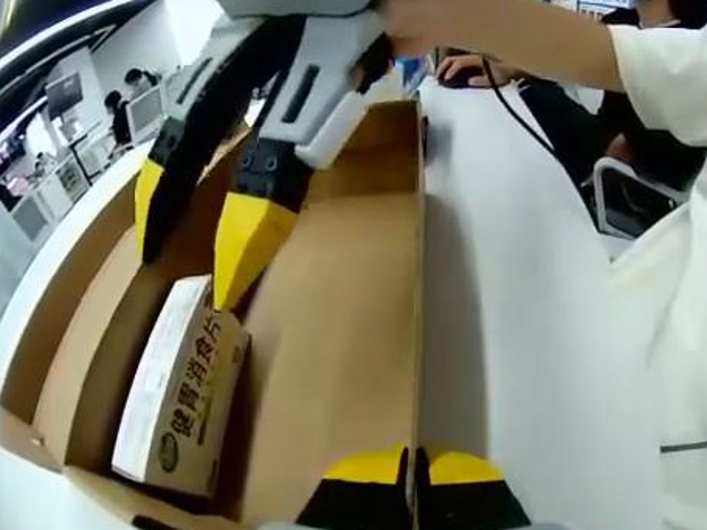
Determine whether the spot at (346, 41) is positioned farther from the camera than the spot at (470, 143). Yes or no?
Answer:
no
How much distance separates the camera from the spot at (673, 329)? No need to be exact. Reply in plain English.
Answer:
Close to 15 centimeters.
Compare the depth of the spot at (196, 240) and the spot at (278, 138). Which is farther? Reply in plain English.
Answer:
the spot at (196, 240)
So how far away from us is the spot at (479, 354) in this picture? No need to be exact. Reply in plain English.
Answer:
Estimated at 19 centimeters.
I need the actual distance from the spot at (196, 240) to the spot at (484, 383), not the on-screen one. No need to be exact. Reply in plain English.
Answer:
21 centimeters or so.
At what distance from the camera does the spot at (484, 383) appear? No need to be exact. Reply in plain English.
Answer:
It's about 17 centimeters away.
What's the as-the-crow-flies distance from the spot at (479, 354) to the spot at (346, 41)? No need to be exact. Reply in plain English.
Answer:
I get 18 centimeters.
